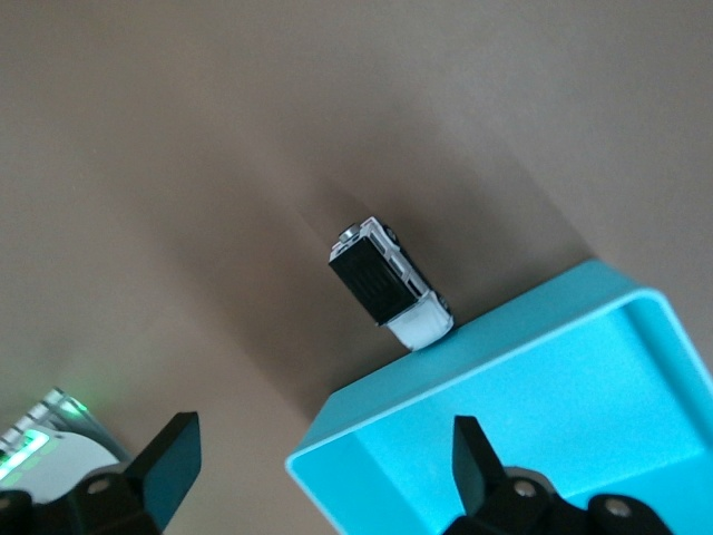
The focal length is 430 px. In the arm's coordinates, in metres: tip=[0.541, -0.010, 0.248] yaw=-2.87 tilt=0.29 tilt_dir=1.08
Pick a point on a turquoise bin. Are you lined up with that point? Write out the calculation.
Turquoise bin: pixel (583, 379)
Going straight down, the gripper lands at: (395, 259)
Offset right in the image ≈ 0.174 m
Offset up in the image ≈ -0.118 m
Image right, in the arm's axes = (cos(yaw), sin(yaw)) = (cos(-2.87), sin(-2.87)) = (-0.963, -0.268)
Image up, in the arm's axes = (-sin(yaw), cos(yaw)) = (0.268, -0.963)
Move = offset right × image right + offset up × image up = 0.174 × (-0.963, -0.268) + (-0.118) × (0.268, -0.963) = (-0.199, 0.067) m
Target = tip + move = (0.541, -0.010) + (-0.199, 0.067) = (0.342, 0.057) m
Distance to move = √((-0.199)² + 0.067²) = 0.210 m
Lined up (within 0.02 m)? 0.210 ≥ 0.02, so no
